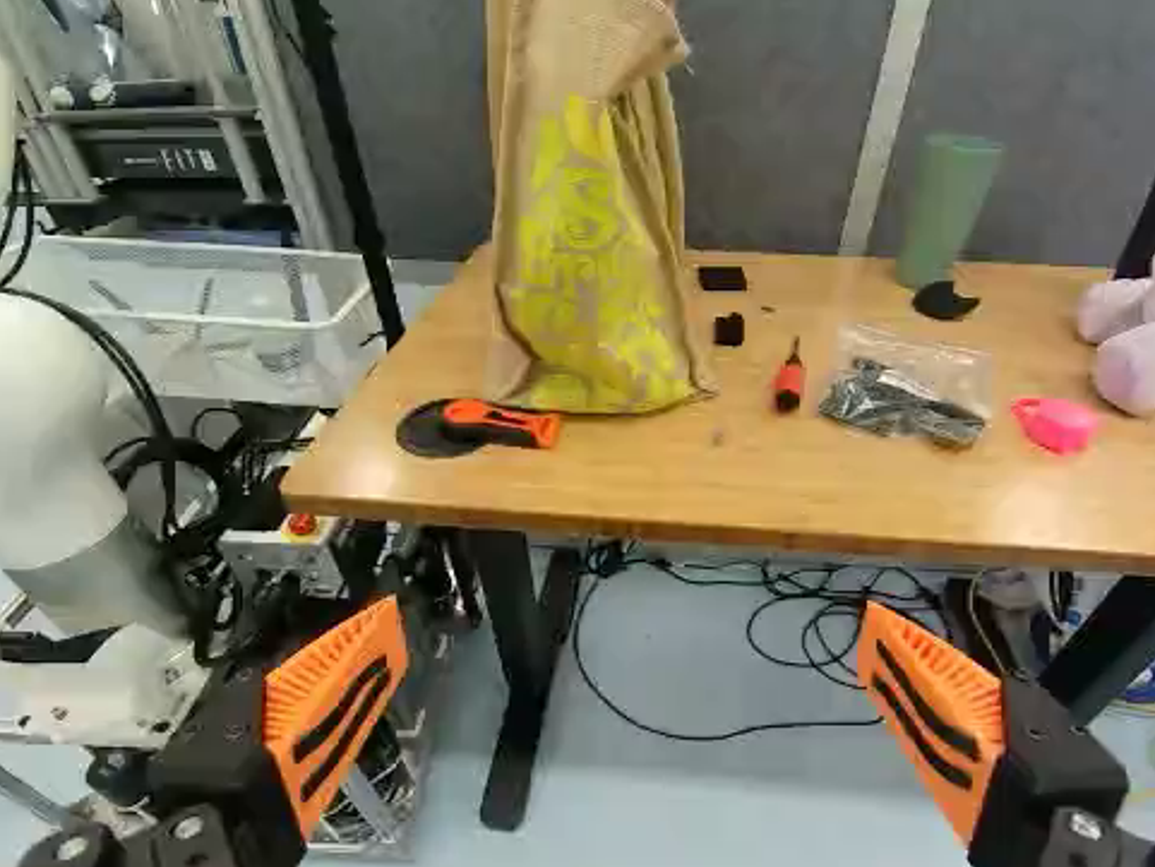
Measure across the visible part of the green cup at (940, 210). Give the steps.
True size ≈ 7.7 cm
Opposite edges: (910, 202), (972, 220)
Size in pixels = √((972 - 910)² + (220 - 202)²) = 65 px
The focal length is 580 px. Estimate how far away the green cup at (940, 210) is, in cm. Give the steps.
Depth = focal length · true size / size in pixels = 580 · 7.7 / 65 = 68.7 cm
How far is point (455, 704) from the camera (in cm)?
101.1
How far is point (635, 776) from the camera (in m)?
0.923
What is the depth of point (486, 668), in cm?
106.6
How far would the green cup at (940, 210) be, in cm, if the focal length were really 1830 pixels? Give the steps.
Depth = focal length · true size / size in pixels = 1830 · 7.7 / 65 = 216.8 cm
